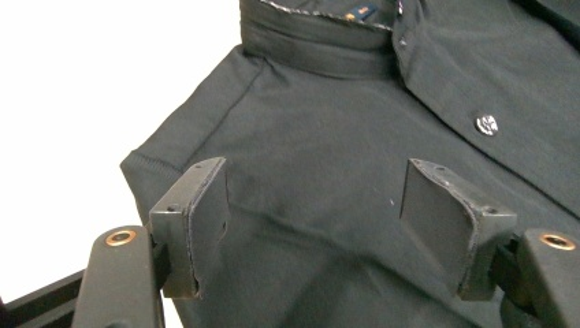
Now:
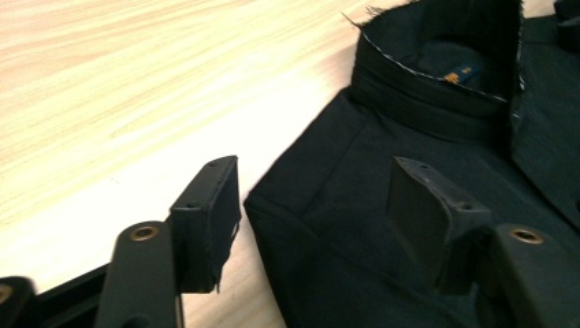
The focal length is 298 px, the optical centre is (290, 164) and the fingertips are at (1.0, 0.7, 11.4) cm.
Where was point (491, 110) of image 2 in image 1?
[380, 40]
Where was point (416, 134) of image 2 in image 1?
[311, 78]
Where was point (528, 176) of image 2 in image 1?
[425, 103]
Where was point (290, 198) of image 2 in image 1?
[175, 154]
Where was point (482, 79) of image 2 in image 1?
[377, 16]
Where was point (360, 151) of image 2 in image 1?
[253, 101]
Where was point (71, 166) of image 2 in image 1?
out of view
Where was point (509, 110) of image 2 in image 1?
[392, 37]
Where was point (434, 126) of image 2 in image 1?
[326, 66]
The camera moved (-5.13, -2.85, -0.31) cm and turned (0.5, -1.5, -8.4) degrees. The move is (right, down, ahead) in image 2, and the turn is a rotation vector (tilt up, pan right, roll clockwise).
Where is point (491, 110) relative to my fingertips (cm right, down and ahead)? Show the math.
Match in image 1: (380, 40)
Lens distortion: small
Without the rotation = (380, 40) rotated by (-0.5, 1.5, 8.4) degrees = (405, 57)
Shift in x = 405 - 491 = -86 px
Pixels from centre = 405 - 290 = 115 px
Depth = (focal length · move right - pixels from centre · move ahead) / shift = (298 · (-5.13) - 115 · (-0.31)) / (-86) = (-1528.74 - (-35.65)) / (-86) = -1493.09 / (-86) = 17.4 cm
Right of the camera = (x - centre x) · depth / focal length = (491 - 290) · 17.4 / 298 = 11.7 cm
Down from the camera = (y - centre y) · depth / focal length = (110 - 164) · 17.4 / 298 = -3.2 cm
Offset = (right, down, depth) - fingertips = (11.7, -3.2, 17.4) - (1.0, 0.7, 11.4) = (10.7, -3.9, 6.0) cm
Between the fingers? no
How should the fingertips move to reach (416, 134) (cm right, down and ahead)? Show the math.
Match in image 1: (311, 78)
Lens distortion: small
Without the rotation = (311, 78) rotated by (-0.5, 1.5, 8.4) degrees = (331, 85)
Shift in x = 331 - 416 = -85 px
Pixels from centre = 331 - 290 = 41 px
Depth = (focal length · move right - pixels from centre · move ahead) / shift = (298 · (-5.13) - 41 · (-0.31)) / (-85) = (-1528.74 - (-12.71)) / (-85) = -1516.03 / (-85) = 17.8 cm
Right of the camera = (x - centre x) · depth / focal length = (416 - 290) · 17.8 / 298 = 7.5 cm
Down from the camera = (y - centre y) · depth / focal length = (134 - 164) · 17.8 / 298 = -1.8 cm
Offset = (right, down, depth) - fingertips = (7.5, -1.8, 17.8) - (1.0, 0.7, 11.4) = (6.5, -2.5, 6.4) cm
Between the fingers? no
